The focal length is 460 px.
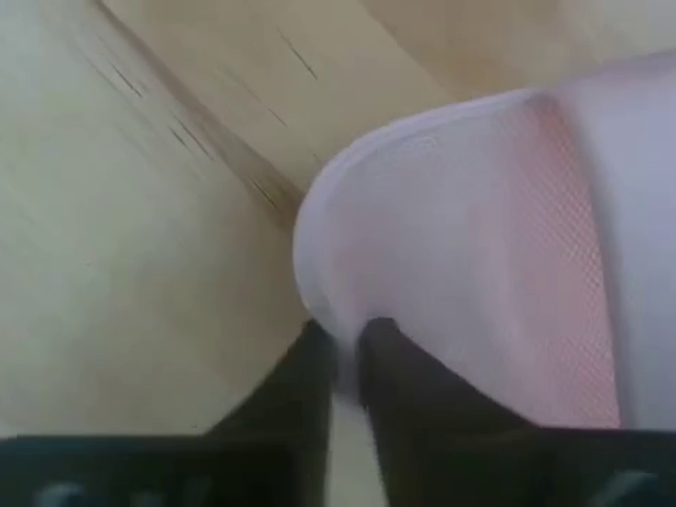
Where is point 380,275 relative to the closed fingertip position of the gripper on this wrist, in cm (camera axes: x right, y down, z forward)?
(0.8, -1.4, 0.9)

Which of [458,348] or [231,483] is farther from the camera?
[458,348]

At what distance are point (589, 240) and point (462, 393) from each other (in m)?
0.071

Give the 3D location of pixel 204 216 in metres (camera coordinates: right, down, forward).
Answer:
(-0.033, -0.009, 0.112)

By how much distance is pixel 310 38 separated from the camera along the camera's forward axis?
11.3 centimetres

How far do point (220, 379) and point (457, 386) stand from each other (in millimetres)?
65

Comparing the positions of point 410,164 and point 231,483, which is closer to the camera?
point 231,483

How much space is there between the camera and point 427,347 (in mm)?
119

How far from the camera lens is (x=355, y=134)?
11.6 centimetres

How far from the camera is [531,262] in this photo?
122 mm

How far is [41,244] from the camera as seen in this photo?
10.7 centimetres

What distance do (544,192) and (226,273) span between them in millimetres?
83

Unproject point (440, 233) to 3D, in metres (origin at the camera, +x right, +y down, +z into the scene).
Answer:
(0.026, -0.005, 0.119)

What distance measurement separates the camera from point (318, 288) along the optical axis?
11.7 cm

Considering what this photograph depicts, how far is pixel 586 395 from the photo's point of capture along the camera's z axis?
4.80 inches

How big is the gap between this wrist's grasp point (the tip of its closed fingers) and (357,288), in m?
0.014

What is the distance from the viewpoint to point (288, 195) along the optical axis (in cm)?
11.5

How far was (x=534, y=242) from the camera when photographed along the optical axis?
0.397 ft

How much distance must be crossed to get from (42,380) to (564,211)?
5.44 inches

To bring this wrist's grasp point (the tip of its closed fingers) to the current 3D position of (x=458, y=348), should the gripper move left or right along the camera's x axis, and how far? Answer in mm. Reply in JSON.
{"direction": "right", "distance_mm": 28}

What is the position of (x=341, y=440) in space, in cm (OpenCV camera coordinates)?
(0.1, 4.9, 12.0)

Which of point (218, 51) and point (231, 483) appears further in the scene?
point (218, 51)

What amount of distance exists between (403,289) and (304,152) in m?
0.043

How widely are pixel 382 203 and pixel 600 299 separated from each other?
62 millimetres

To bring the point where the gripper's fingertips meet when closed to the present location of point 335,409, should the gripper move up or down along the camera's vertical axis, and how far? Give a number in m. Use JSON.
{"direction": "down", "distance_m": 0.021}
